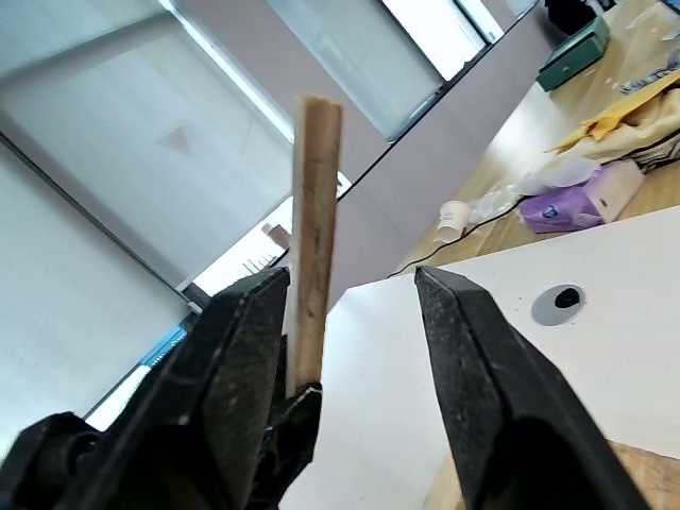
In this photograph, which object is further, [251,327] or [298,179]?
[298,179]

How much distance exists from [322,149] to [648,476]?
24.6 cm

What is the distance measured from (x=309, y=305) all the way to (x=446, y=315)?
52mm

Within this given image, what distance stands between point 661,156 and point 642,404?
1.144 ft

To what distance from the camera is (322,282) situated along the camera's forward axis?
109 millimetres

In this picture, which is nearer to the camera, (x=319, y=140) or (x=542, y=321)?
(x=319, y=140)

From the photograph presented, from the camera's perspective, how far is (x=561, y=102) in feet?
2.91

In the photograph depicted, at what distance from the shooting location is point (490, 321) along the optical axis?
0.06 meters

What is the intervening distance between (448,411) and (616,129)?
1.799 ft

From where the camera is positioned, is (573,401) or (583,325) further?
(583,325)

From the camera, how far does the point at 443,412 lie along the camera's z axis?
7.6cm

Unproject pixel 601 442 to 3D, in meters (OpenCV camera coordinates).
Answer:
(0.039, 0.026, 0.048)

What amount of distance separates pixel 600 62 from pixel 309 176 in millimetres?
1204

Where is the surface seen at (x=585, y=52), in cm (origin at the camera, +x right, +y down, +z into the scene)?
(71.7, -64.4, 95.3)

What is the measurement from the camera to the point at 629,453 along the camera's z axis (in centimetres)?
19.5

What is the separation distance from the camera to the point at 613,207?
0.41m

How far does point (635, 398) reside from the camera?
236mm

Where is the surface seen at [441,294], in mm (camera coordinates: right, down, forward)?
(22, 6, 75)

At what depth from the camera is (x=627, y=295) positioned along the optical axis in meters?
0.30

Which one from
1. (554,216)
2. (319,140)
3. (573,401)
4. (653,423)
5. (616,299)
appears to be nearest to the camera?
(573,401)

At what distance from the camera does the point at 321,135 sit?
0.313 ft

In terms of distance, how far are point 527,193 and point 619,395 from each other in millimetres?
349

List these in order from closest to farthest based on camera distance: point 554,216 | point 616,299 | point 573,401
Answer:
point 573,401 → point 616,299 → point 554,216
